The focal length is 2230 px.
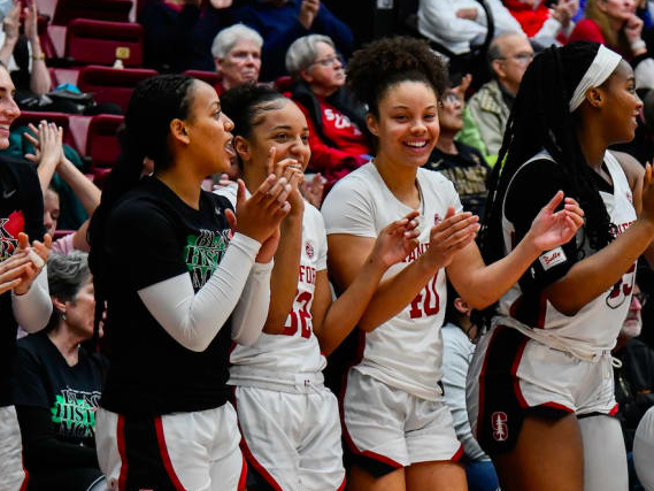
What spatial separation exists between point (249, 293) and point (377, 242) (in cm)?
62

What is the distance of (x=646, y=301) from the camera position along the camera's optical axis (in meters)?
11.1

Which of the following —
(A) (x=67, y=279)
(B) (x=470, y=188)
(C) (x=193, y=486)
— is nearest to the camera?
(C) (x=193, y=486)

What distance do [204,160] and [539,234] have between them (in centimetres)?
100

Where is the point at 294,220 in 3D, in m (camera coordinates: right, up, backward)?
(-0.09, 0.07, -6.11)

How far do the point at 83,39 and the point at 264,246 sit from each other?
926 cm

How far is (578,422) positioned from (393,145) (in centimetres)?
99

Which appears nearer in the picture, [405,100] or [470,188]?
[405,100]

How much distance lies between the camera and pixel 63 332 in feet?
25.6

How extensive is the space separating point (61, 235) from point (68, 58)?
5.09 m

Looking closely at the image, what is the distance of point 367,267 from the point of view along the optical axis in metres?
6.27

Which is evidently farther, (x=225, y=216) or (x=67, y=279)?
(x=67, y=279)

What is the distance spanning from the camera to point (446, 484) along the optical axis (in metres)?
6.47

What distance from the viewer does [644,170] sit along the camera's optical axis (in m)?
7.45

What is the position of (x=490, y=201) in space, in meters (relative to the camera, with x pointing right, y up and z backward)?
(0.51, 0.14, -6.96)

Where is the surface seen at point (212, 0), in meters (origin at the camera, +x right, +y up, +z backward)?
(-0.76, 1.61, -14.67)

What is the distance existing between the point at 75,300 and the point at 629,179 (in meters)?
2.02

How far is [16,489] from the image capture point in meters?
5.95

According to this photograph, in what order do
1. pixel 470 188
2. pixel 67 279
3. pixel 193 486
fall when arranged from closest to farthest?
pixel 193 486 < pixel 67 279 < pixel 470 188

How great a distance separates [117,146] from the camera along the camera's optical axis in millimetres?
11802

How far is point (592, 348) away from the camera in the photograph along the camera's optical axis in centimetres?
656

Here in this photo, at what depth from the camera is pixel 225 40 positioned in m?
12.8
